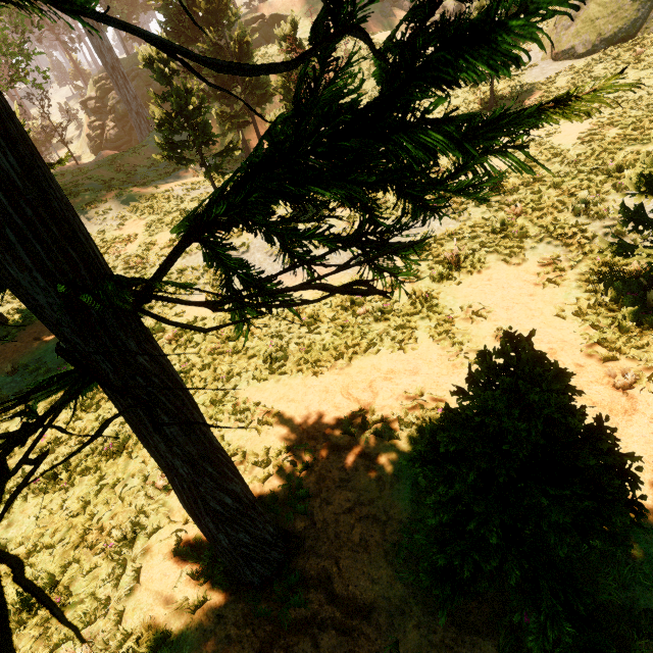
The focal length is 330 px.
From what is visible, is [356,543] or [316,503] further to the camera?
[316,503]

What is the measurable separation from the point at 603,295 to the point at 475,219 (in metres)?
4.79

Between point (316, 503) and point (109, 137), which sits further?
point (109, 137)

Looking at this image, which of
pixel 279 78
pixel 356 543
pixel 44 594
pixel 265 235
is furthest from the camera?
pixel 279 78

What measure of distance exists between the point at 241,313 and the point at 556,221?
34.4 ft

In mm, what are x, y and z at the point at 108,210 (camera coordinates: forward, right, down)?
(17047, -11373, -6046)

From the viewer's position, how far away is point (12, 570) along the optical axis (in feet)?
1.96

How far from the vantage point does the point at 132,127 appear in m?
38.0

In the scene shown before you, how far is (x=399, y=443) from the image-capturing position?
5887 millimetres

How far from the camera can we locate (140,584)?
4.65 meters

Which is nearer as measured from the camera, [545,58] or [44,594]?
[44,594]

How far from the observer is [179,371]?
338 inches

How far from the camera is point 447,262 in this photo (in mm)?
9922

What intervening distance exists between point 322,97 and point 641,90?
702 inches

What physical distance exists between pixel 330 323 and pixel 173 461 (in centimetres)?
672

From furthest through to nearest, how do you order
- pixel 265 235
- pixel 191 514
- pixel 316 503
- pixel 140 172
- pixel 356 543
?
pixel 140 172 > pixel 316 503 > pixel 356 543 > pixel 191 514 > pixel 265 235

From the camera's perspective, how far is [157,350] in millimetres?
2498

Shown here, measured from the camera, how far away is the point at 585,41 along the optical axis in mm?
16406

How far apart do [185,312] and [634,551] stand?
462 inches

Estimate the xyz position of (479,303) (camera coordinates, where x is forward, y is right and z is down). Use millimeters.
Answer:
(8320, 3887, -585)

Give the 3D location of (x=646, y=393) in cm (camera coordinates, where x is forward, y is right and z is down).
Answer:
(533, 522, 109)

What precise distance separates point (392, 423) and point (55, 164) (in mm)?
13104

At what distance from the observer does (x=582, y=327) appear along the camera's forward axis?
6824 millimetres
